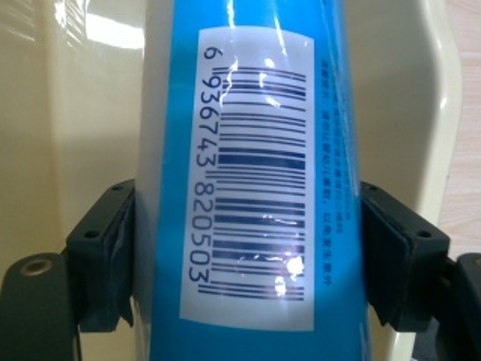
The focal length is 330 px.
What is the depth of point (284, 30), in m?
0.071
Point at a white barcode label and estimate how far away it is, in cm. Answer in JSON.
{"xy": [248, 245], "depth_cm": 6.5}
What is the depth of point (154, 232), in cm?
7.2
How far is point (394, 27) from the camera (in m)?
0.107
